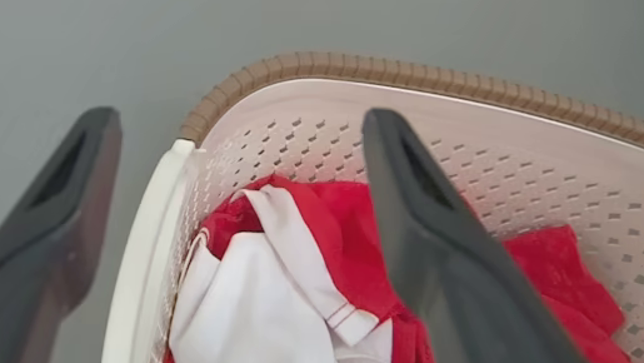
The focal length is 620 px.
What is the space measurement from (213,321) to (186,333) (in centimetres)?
1.4

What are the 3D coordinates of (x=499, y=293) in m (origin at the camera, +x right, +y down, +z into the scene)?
(0.020, 0.013, 0.077)

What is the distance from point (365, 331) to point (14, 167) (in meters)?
0.223

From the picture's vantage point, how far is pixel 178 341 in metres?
0.311

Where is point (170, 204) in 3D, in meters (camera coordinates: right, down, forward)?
(-0.056, 0.009, 0.224)

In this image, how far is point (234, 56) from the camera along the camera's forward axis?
41.6 centimetres

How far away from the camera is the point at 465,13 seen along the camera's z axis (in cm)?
48.6

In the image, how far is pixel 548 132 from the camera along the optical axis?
1.016ft

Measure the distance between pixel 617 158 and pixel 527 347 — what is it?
0.277m

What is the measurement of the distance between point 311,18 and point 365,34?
0.041 metres

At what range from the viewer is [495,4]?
0.499m

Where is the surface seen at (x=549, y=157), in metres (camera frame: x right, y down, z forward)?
(0.111, -0.013, 0.324)

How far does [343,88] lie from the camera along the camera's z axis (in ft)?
0.927

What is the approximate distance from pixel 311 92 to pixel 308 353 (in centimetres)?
13.0

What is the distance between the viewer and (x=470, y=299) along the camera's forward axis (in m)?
0.078

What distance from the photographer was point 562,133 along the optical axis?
0.309m

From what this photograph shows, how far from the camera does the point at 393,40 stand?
1.502ft
